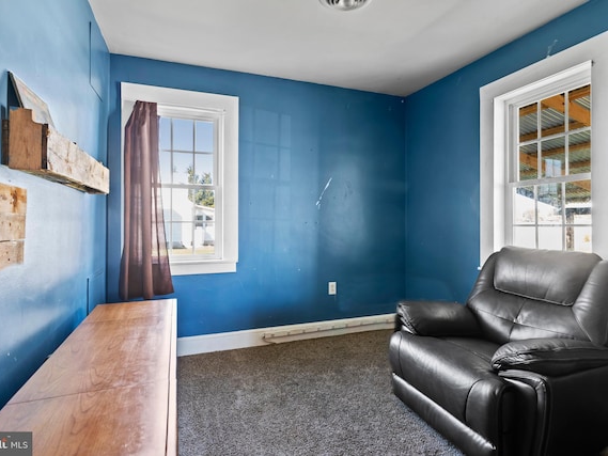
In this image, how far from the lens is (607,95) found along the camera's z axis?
6.64 feet

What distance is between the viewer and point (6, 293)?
1.16m

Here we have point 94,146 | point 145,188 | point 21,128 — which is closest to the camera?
point 21,128

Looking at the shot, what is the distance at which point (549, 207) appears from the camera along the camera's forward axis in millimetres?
2515

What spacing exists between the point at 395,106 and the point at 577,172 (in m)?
1.91

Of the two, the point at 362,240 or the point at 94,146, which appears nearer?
the point at 94,146

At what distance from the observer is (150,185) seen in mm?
2799

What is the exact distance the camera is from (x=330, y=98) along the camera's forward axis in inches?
137

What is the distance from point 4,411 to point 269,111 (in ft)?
9.28

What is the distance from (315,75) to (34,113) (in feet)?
8.07

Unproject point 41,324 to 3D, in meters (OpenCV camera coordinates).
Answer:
(-1.09, 0.40, 1.44)

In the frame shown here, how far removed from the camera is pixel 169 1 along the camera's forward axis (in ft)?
6.97

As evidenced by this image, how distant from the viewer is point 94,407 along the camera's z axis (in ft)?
3.26

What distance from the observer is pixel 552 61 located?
2.32 meters

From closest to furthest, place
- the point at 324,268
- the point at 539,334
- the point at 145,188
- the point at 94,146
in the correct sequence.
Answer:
the point at 539,334 → the point at 94,146 → the point at 145,188 → the point at 324,268

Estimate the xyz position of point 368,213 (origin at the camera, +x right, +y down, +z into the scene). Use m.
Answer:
(0.67, -0.16, 3.66)

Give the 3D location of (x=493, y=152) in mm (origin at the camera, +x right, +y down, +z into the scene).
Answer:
(1500, -602, 2794)

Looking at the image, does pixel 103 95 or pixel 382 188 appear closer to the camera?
pixel 103 95

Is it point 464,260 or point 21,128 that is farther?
point 464,260

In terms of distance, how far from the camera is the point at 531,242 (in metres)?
2.65

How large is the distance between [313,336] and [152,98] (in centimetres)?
256

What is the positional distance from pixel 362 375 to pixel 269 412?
0.81 metres

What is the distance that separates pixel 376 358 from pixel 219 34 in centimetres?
277
